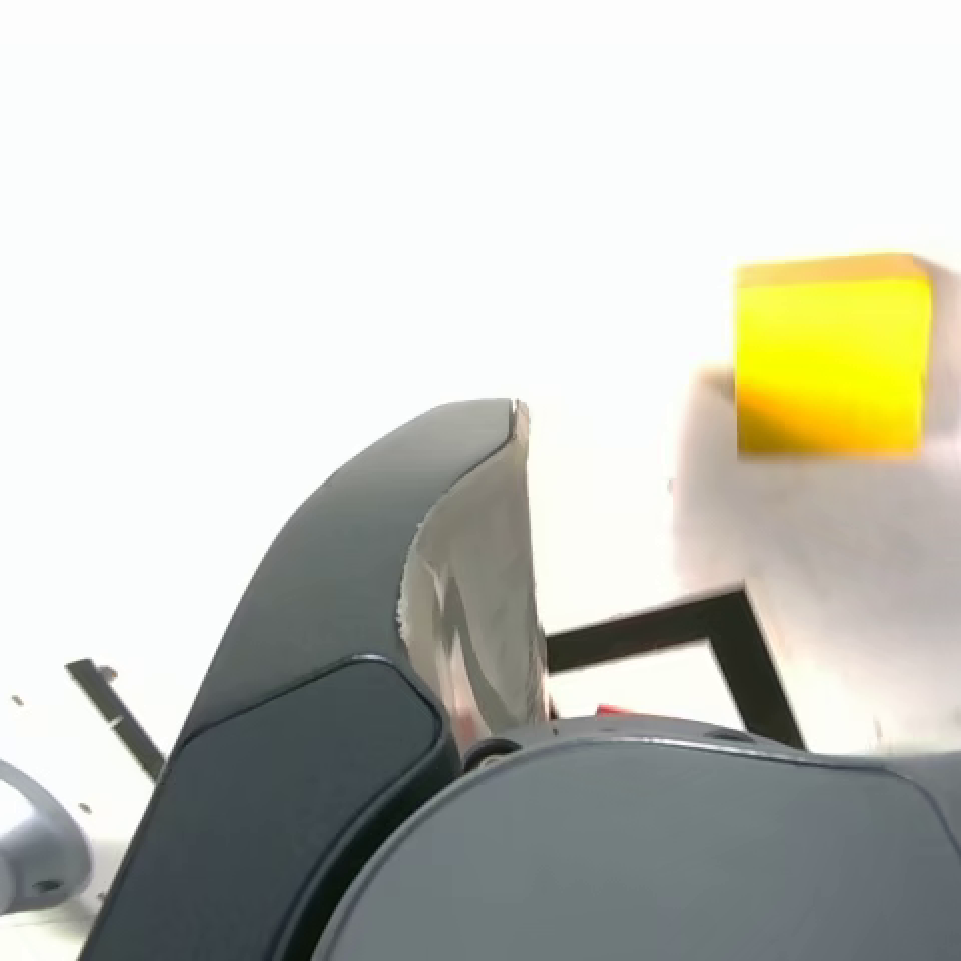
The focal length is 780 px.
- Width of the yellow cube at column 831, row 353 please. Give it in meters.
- About 0.044m
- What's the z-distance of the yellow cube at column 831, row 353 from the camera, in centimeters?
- About 18.3cm
